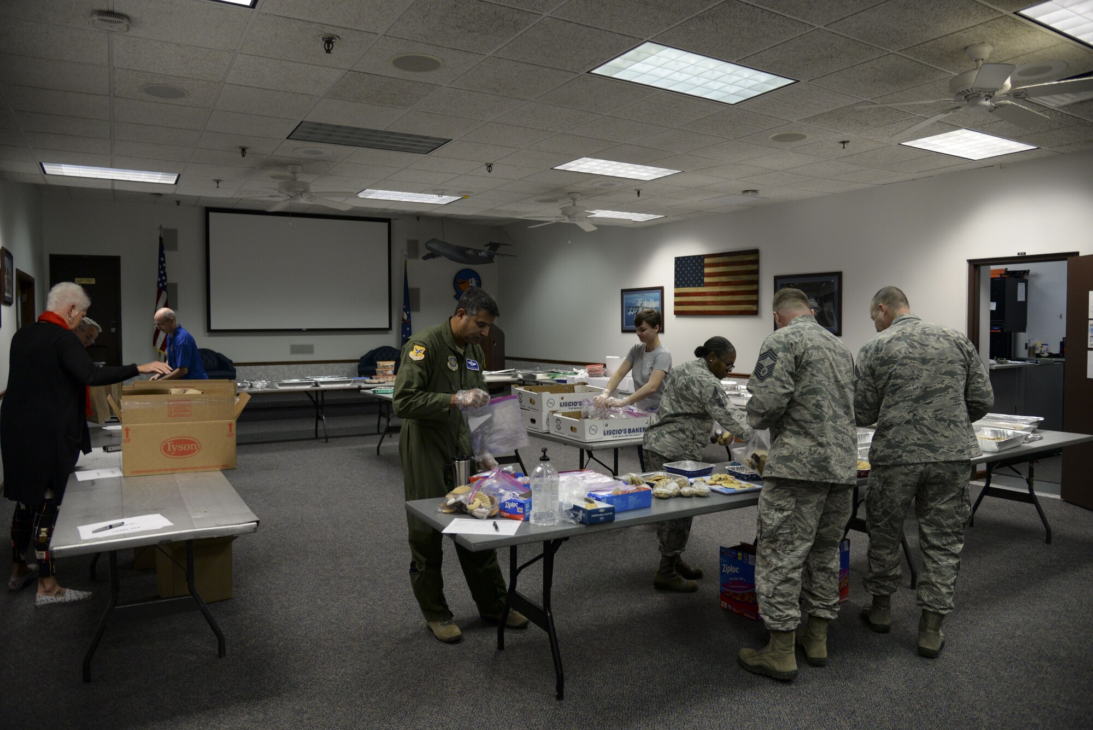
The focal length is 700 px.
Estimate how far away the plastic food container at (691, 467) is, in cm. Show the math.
Opposite edges: (662, 466), (713, 469)
Physical size: about 24.6 cm
Size in the image = sqrt((713 - 662)^2 + (469 - 466)^2) = 51 px
Distance from the camera = focal length * physical size / size in the image = 700 * 24.6 / 51 = 337.6 cm
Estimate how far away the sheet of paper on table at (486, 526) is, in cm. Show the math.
Opposite edges: (447, 525), (518, 527)
Physical size: about 25.5 cm
Size in the image = sqrt((518 - 447)^2 + (527 - 525)^2) = 71 px
Distance from the camera = focal length * physical size / size in the image = 700 * 25.5 / 71 = 251.4 cm
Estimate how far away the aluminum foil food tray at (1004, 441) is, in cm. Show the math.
Opposite edges: (975, 434), (1026, 434)
Physical size: about 31.7 cm
Size in the image = 1026 - 975 = 51 px
Distance from the camera = focal length * physical size / size in the image = 700 * 31.7 / 51 = 435.1 cm
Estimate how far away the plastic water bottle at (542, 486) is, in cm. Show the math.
Opposite edges: (544, 447), (543, 526)
Physical size: about 29.4 cm
Size in the image = sqrt((544 - 543)^2 + (526 - 447)^2) = 79 px
Distance from the camera = focal length * physical size / size in the image = 700 * 29.4 / 79 = 260.5 cm
